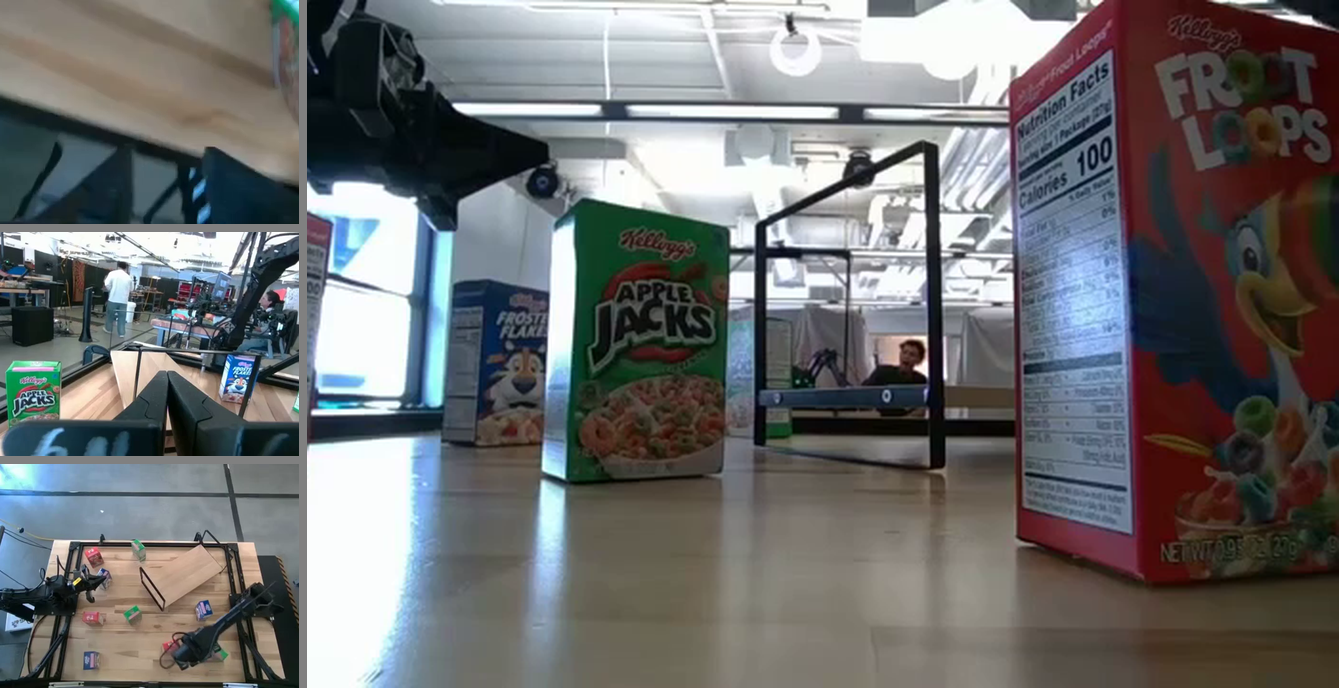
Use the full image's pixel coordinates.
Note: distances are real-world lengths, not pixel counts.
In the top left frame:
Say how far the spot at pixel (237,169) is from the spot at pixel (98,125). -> 0.167 meters
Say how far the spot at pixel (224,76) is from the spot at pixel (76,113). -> 0.115 meters
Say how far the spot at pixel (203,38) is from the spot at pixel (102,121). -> 0.102 meters
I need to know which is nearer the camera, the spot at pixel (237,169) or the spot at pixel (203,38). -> the spot at pixel (237,169)
